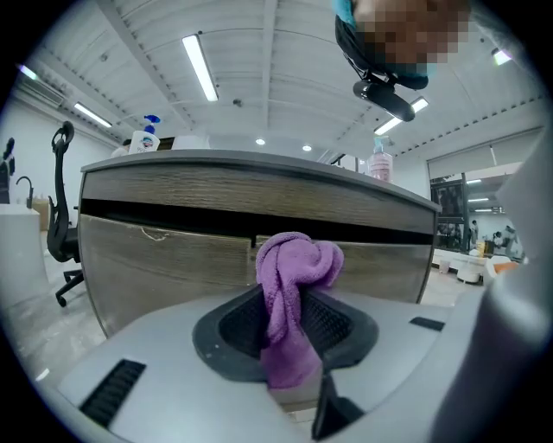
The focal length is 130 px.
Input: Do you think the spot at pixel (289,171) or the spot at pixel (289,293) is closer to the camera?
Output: The spot at pixel (289,293) is closest.
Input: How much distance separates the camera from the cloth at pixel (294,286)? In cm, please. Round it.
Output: Roughly 8 cm.
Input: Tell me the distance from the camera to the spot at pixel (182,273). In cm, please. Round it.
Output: The camera is 13 cm from the spot at pixel (182,273).
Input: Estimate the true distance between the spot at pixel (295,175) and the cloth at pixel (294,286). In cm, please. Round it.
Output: About 11 cm.
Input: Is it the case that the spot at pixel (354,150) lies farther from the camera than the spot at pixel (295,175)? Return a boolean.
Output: true
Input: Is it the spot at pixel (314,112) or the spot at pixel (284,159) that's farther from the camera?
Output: The spot at pixel (314,112), I'd say.
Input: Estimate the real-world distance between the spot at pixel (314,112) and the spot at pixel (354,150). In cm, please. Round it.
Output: Close to 155 cm.
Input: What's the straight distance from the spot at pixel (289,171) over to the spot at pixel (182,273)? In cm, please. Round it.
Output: Somewhere around 18 cm.
